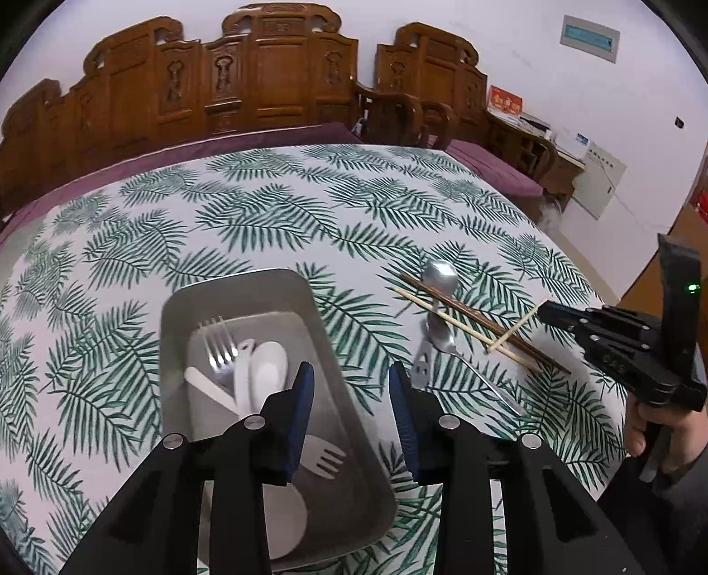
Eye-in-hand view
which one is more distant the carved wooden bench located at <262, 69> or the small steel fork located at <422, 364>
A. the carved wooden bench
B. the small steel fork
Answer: A
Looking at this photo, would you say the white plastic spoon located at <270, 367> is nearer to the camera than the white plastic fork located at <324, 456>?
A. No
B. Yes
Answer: A
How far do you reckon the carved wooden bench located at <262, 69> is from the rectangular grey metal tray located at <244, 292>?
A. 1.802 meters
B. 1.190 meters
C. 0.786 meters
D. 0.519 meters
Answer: B
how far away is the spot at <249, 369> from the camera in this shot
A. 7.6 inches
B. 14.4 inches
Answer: A
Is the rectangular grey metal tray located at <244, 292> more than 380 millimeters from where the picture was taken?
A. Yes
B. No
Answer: B
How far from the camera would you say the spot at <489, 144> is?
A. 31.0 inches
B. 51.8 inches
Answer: B
